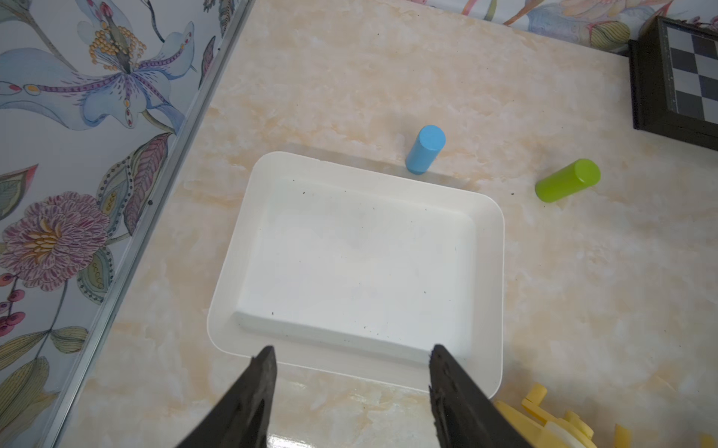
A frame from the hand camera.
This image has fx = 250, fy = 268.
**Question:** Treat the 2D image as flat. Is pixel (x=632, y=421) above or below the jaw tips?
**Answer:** Below

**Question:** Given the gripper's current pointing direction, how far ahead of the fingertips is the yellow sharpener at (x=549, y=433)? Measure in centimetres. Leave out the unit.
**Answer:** 4.4

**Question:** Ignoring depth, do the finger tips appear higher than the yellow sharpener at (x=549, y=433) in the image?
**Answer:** Yes

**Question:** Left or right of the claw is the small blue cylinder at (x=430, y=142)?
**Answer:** right

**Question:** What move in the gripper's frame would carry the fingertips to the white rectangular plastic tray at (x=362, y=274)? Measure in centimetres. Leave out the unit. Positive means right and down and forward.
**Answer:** 0.8, 9.1, 16.1

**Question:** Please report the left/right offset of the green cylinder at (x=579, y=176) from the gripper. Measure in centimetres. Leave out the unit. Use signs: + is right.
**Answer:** 24.0

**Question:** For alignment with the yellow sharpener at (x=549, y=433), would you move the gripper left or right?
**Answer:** right

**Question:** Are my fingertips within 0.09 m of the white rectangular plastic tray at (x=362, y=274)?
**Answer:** No

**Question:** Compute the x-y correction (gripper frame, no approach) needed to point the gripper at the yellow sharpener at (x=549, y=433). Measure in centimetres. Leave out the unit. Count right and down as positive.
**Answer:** 15.4, 14.5

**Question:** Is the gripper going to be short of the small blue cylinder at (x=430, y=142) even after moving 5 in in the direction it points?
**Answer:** Yes

